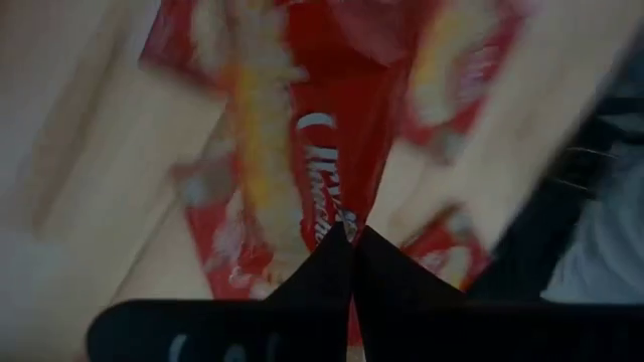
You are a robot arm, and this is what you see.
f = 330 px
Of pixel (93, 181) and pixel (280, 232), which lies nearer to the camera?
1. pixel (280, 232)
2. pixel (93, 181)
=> 2
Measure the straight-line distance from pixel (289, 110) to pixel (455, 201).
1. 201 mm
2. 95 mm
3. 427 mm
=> 1
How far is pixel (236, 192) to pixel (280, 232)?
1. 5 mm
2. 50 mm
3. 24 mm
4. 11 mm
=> 2
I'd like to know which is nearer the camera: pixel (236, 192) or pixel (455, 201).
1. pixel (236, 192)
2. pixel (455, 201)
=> 1
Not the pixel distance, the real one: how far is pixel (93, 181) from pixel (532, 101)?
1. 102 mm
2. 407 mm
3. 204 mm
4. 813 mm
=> 2
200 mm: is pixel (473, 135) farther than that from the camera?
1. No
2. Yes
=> 2
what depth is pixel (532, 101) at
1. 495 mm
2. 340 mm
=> 2
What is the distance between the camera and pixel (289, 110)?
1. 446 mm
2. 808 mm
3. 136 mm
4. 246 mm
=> 4
